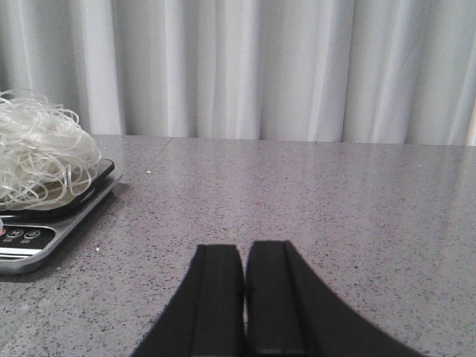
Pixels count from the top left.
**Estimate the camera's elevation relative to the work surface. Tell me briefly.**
It's 177 millimeters up.

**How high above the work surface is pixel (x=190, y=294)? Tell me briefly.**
Its height is 124 millimeters.

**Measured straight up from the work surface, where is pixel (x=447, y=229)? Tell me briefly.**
Its height is 0 millimeters.

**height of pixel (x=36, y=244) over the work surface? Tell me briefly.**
Its height is 19 millimeters.

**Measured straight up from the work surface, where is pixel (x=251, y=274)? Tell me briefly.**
Its height is 122 millimeters.

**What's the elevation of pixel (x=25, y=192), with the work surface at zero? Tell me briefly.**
Its height is 44 millimeters.

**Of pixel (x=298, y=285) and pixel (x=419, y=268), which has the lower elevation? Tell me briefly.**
It's pixel (x=419, y=268).

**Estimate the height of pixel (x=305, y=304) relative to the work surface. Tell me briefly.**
Its height is 127 millimeters.

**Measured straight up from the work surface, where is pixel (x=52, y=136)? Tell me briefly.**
Its height is 87 millimeters.

